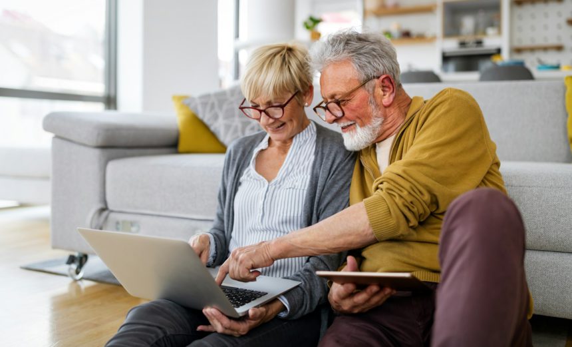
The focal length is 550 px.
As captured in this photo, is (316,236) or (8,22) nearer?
(316,236)

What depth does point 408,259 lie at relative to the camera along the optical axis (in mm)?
1204

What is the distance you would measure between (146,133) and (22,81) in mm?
2709

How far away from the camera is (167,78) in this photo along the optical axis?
16.8 ft

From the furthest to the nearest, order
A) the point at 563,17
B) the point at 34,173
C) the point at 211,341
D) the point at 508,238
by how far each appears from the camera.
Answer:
the point at 563,17 > the point at 34,173 > the point at 211,341 > the point at 508,238

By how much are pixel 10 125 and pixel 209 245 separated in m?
3.81

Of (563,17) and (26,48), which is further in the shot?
(563,17)

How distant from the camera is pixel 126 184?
233 cm

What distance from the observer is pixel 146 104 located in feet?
16.1

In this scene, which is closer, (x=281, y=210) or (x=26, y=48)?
(x=281, y=210)

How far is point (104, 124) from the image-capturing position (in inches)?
92.4

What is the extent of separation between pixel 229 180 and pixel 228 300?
51 centimetres

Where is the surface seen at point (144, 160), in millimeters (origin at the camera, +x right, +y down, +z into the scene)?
(-603, -57, 2361)

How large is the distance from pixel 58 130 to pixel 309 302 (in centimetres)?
160

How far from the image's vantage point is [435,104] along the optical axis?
1245mm

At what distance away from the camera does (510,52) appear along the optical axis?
683 cm

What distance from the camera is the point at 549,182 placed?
161 centimetres

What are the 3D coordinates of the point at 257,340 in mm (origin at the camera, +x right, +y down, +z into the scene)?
(-60, 352, 1167)

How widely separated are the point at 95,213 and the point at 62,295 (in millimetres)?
376

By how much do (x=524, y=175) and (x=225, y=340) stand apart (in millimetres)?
1042

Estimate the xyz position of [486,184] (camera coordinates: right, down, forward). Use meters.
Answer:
(0.44, 0.02, 1.22)

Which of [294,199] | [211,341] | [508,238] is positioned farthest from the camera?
[294,199]

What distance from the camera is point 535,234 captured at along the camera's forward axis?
1610 mm
